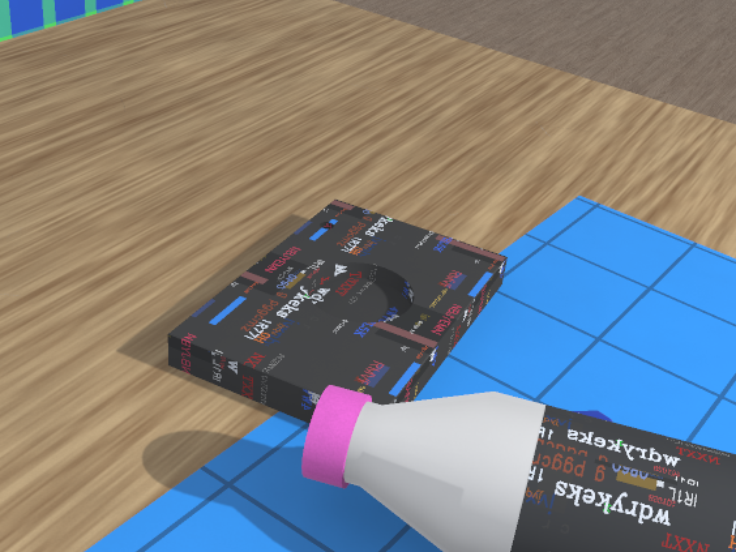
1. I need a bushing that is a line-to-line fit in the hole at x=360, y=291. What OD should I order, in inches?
1.7 inches
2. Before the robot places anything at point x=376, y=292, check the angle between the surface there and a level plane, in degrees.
0 degrees
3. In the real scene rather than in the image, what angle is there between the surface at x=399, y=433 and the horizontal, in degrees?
35 degrees
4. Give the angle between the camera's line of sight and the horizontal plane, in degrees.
33 degrees
